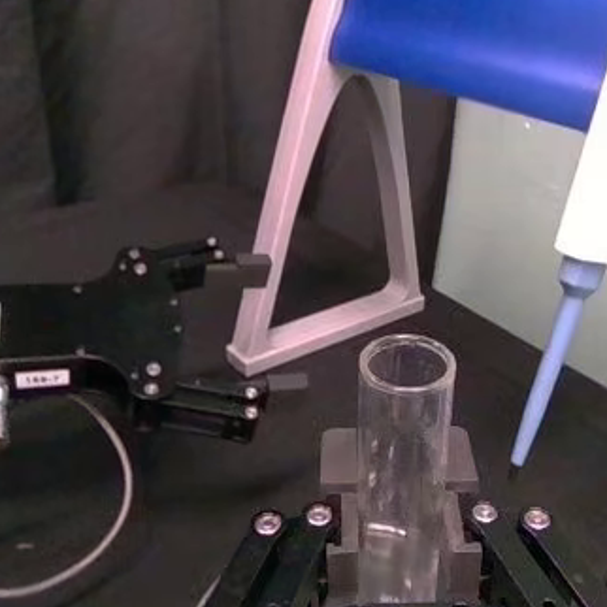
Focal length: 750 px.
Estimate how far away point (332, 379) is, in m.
0.504
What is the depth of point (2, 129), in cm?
70.4
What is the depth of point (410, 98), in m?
0.927
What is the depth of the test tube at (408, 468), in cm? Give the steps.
Real size ≈ 1.6 cm
Edge pixels: (358, 466), (445, 471)
Size in the image = √((445 - 358)² + (471 - 466)²) = 87 px
Distance from the camera = focal length · real size / size in the image = 750 · 1.6 / 87 = 13.8 cm
